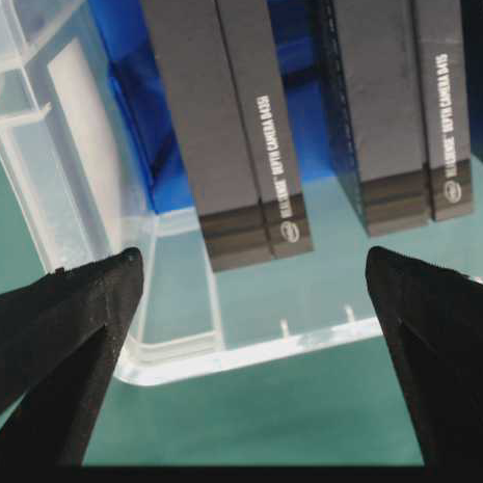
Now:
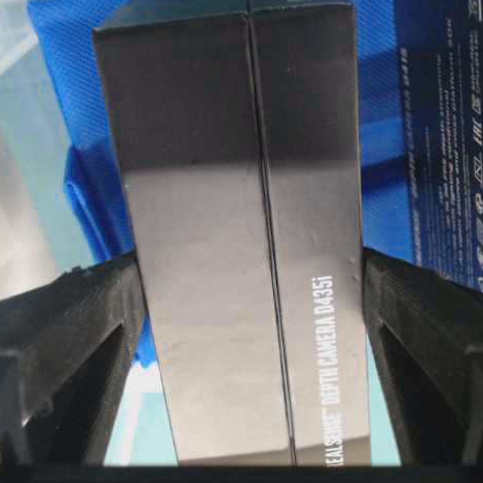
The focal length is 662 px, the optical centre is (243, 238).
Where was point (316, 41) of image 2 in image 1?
out of view
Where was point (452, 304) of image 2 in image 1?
on the gripper
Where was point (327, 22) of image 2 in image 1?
out of view
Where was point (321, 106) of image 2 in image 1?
[240, 13]
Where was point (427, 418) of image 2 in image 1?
on the gripper
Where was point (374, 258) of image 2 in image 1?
on the gripper
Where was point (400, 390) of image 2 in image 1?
on the gripper
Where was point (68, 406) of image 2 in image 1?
on the gripper
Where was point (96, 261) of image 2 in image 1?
[123, 131]
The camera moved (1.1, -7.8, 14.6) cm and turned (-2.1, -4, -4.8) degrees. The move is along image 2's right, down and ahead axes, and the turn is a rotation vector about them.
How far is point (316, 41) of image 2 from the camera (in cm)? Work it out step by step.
In image 1: out of view, so can't triangulate
Depth ≈ 12.2 cm
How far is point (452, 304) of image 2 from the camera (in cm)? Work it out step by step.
In image 1: it moves with the camera, so can't triangulate
Depth ≈ 11.6 cm
